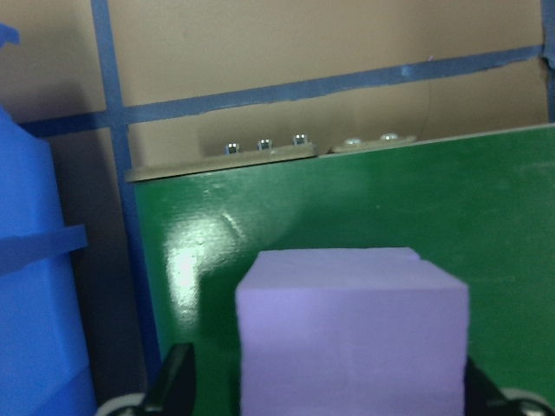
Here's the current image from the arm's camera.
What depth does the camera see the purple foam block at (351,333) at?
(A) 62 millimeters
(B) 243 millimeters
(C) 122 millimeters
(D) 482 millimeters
(C)
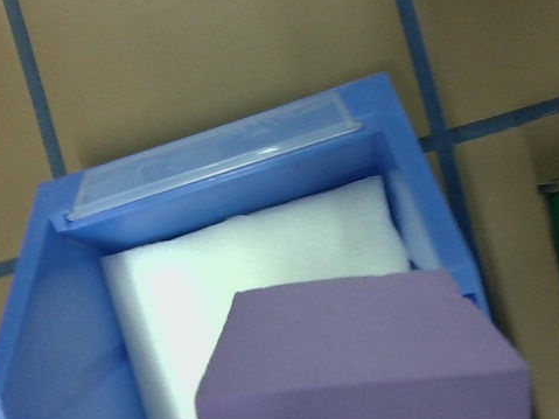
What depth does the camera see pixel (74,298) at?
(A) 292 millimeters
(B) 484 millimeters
(A)
